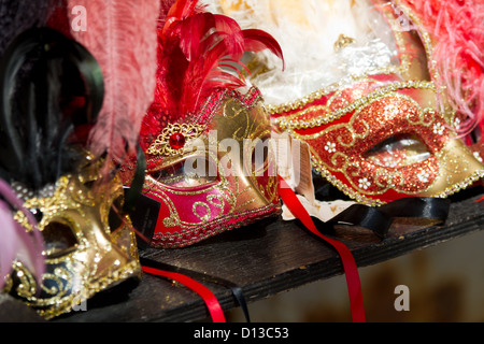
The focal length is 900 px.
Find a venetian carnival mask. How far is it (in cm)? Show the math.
Position in the image: (212, 171)
Edges: (160, 246), (259, 94)
Span in pixels = √((259 − 160)² + (246 − 94)²) = 181 px
Actual span ≈ 14.0 cm
Distance = focal length × actual span ÷ span in pixels = 900 × 14.0 ÷ 181 = 69.6 cm
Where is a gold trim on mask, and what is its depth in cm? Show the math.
Position in the image: (166, 137)
Edges: (147, 153), (202, 126)
Span in pixels = √((202 − 147)² + (153 − 126)²) = 61 px
Actual span ≈ 4.6 cm
Distance = focal length × actual span ÷ span in pixels = 900 × 4.6 ÷ 61 = 67.9 cm
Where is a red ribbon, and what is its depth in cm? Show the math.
Position in the image: (335, 243)
Edges: (279, 176), (365, 320)
Span in pixels = √((365 − 279)² + (320 − 176)²) = 168 px
Actual span ≈ 12.4 cm
Distance = focal length × actual span ÷ span in pixels = 900 × 12.4 ÷ 168 = 66.4 cm
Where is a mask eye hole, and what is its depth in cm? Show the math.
Position in the image: (188, 172)
Edges: (153, 177), (216, 169)
Span in pixels = √((216 − 153)² + (177 − 169)²) = 64 px
Actual span ≈ 4.9 cm
Distance = focal length × actual span ÷ span in pixels = 900 × 4.9 ÷ 64 = 68.9 cm
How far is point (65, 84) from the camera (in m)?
0.57
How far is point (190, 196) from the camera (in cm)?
68.9
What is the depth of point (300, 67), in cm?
82.8
